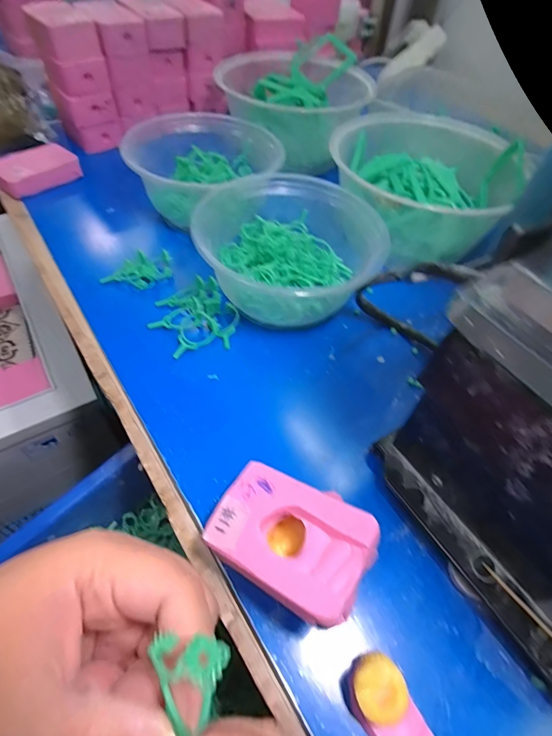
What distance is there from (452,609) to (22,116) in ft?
1.836

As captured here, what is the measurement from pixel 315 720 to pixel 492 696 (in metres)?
0.080

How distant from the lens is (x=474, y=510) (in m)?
0.193

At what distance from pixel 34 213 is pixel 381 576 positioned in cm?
42.4

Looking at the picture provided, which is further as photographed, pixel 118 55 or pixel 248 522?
pixel 118 55

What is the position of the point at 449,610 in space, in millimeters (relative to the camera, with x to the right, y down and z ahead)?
(85, 119, 193)

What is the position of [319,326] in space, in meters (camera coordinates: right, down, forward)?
(0.034, -0.032, 0.301)

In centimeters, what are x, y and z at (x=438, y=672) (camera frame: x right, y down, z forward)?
(7.3, 13.7, 17.7)

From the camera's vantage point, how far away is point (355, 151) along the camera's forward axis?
340 millimetres

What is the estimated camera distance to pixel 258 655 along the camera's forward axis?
0.180 m

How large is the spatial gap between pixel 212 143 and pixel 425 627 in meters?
0.431

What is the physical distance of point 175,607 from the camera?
12.7cm

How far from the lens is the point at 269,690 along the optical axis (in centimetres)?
17.2

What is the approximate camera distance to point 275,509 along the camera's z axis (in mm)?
183

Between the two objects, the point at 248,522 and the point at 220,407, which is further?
the point at 220,407

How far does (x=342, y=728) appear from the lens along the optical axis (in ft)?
0.534

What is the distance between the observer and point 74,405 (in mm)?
422

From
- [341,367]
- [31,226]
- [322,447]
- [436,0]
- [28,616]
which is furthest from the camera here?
[436,0]

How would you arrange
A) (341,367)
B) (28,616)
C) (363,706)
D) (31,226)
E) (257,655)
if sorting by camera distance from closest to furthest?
(28,616)
(363,706)
(257,655)
(341,367)
(31,226)

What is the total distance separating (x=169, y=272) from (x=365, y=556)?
0.841ft

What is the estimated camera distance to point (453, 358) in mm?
158

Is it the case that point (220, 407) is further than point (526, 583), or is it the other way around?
point (220, 407)

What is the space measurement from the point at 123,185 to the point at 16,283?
0.828ft
